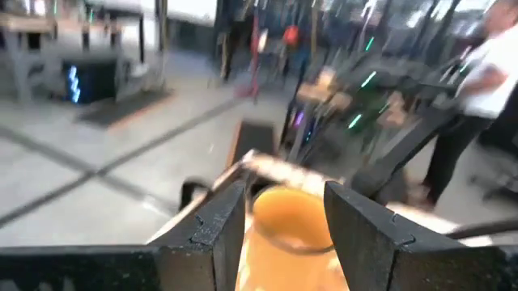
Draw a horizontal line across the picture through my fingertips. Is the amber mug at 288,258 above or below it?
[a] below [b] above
[a] below
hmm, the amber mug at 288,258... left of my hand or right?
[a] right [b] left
[a] right
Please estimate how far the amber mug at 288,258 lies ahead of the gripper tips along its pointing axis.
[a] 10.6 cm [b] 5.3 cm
[a] 10.6 cm
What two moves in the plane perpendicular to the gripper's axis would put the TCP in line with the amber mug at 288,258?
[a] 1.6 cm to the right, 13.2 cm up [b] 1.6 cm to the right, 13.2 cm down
[b] 1.6 cm to the right, 13.2 cm down
